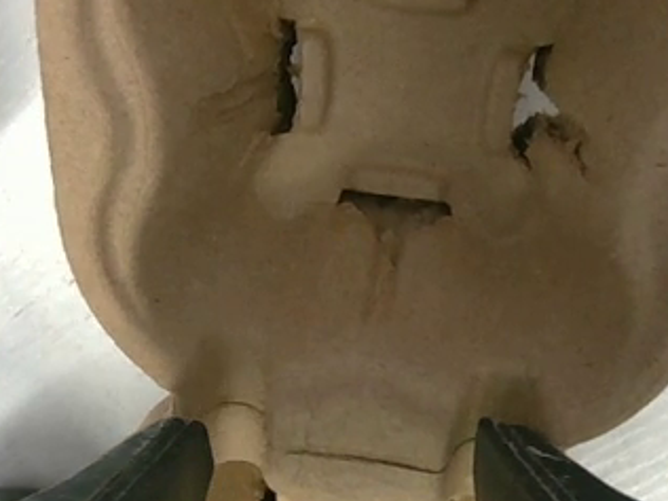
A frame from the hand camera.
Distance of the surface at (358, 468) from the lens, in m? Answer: 0.151
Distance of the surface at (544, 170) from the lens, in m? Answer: 0.153
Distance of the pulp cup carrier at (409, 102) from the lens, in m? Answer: 0.162
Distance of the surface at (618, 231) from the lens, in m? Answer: 0.129
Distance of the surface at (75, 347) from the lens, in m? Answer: 0.231
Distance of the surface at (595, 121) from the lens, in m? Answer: 0.134
